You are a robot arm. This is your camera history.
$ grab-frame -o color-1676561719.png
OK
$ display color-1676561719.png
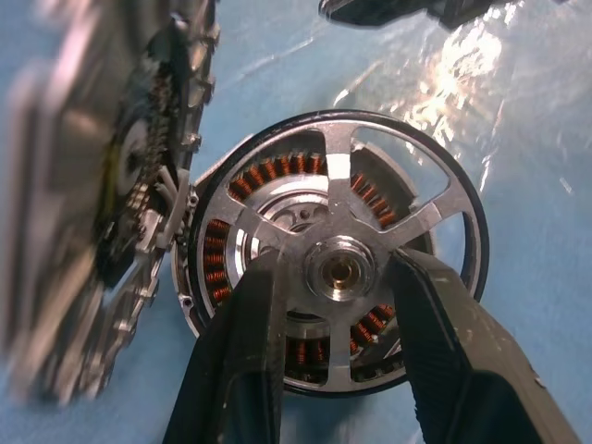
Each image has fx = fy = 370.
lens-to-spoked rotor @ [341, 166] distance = 100 mm
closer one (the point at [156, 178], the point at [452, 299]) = The point at [452, 299]
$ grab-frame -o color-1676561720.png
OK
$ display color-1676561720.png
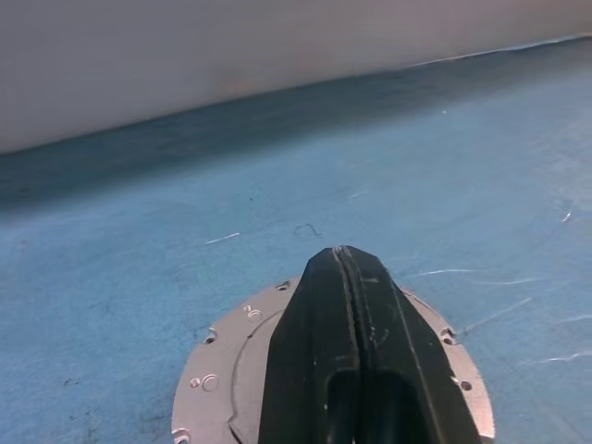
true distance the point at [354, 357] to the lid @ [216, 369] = 62 mm
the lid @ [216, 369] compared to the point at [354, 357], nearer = The point at [354, 357]
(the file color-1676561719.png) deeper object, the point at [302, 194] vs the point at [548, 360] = The point at [548, 360]
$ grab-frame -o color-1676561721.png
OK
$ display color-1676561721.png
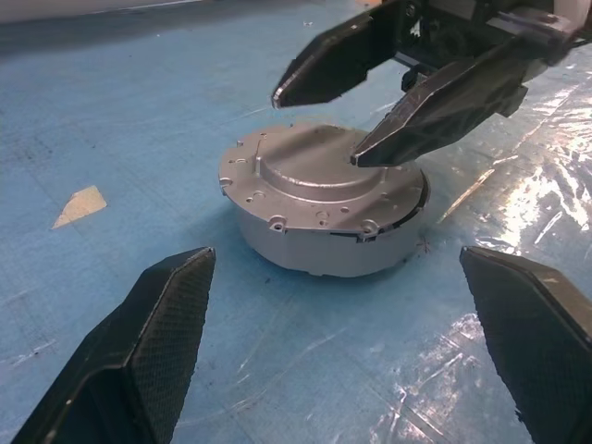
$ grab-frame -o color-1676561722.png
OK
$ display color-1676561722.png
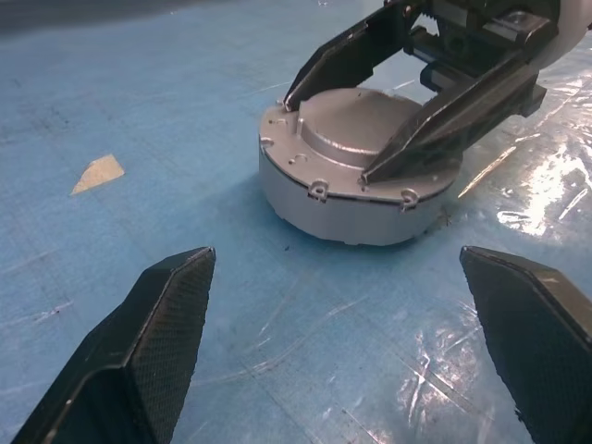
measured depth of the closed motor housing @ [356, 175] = 144 mm
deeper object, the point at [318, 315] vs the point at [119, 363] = The point at [318, 315]
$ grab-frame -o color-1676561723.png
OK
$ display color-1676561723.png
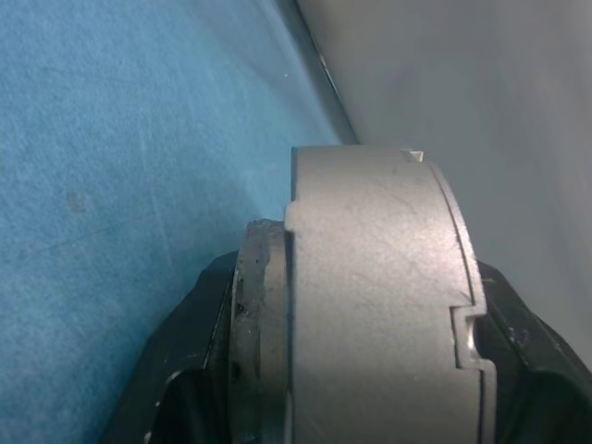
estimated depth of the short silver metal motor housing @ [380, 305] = 59 mm
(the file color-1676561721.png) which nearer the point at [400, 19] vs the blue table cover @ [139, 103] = The point at [400, 19]
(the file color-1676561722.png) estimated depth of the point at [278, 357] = 128 mm
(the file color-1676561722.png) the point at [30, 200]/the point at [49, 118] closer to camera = The point at [30, 200]
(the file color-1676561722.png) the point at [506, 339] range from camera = 82 mm
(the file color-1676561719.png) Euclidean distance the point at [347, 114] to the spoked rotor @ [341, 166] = 15 mm
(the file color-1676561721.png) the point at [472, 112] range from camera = 122 mm
